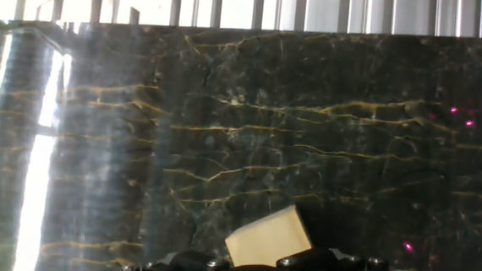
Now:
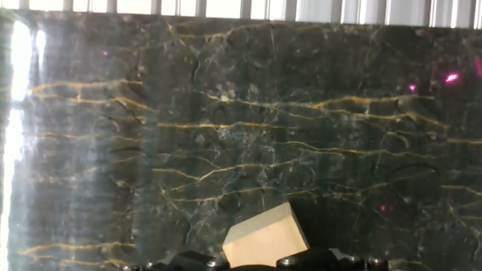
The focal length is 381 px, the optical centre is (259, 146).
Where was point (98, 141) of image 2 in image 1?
[113, 141]
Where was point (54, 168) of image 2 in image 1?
[70, 166]
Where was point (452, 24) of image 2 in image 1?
[457, 34]
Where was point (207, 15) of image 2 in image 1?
[221, 26]
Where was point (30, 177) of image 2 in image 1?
[48, 175]
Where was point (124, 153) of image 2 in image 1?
[137, 153]
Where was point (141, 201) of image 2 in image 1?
[150, 200]
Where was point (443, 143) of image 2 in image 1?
[452, 148]
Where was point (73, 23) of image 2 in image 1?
[98, 33]
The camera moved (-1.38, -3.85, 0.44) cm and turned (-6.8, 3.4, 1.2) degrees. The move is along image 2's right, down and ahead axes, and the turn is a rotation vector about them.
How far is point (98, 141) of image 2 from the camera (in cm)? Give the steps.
Same point in image 1: (113, 141)
Lens distortion: small
Corrected for the turn = (113, 141) rotated by (6.8, -3.4, -1.2) degrees = (85, 98)
Disparity in y = 98 - 141 = -43 px
Pixels from centre = 98 - 146 = -48 px
Depth = (focal length * move down - pixels from centre * move ahead) / disparity = (381 * (-3.85) - (-48) * 0.44) / (-43) = (-1466.85 - (-21.12)) / (-43) = -1445.73 / (-43) = 33.6 cm
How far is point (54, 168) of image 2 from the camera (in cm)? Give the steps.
Same point in image 1: (70, 166)
Lens distortion: small
Corrected for the turn = (70, 166) rotated by (6.8, -3.4, -1.2) degrees = (41, 125)
Disparity in y = 125 - 168 = -43 px
Pixels from centre = 125 - 146 = -21 px
Depth = (focal length * move down - pixels from centre * move ahead) / disparity = (381 * (-3.85) - (-21) * 0.44) / (-43) = (-1466.85 - (-9.24)) / (-43) = -1457.61 / (-43) = 33.9 cm
